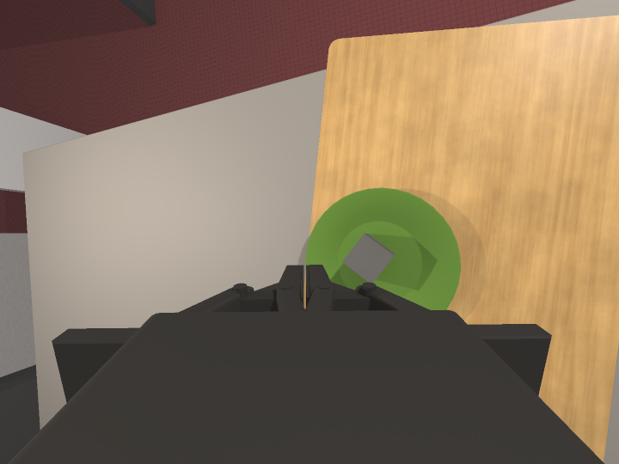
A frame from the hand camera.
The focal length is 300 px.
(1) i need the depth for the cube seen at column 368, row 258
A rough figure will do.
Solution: Close to 35 cm.
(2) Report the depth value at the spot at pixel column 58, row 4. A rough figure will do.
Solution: Looks like 176 cm.
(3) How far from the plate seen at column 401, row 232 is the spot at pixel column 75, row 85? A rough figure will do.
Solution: It comes to 217 cm.
